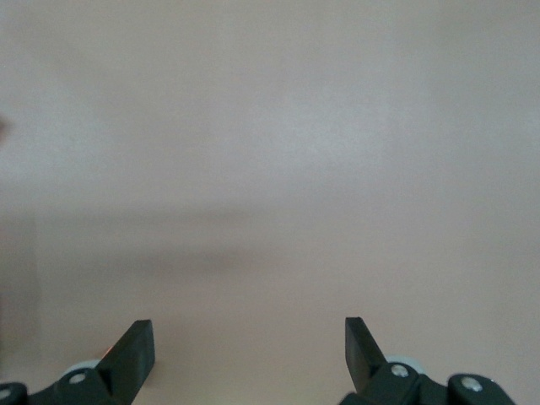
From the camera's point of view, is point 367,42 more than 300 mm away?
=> yes
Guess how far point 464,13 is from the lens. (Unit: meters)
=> Roughly 0.593 m from the viewpoint.
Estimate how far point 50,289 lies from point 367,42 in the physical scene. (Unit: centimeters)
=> roughly 78.6 cm
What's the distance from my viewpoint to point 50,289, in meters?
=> Around 0.655 m.
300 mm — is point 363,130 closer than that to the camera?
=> no
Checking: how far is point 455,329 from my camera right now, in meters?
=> Somewhere near 0.668 m.
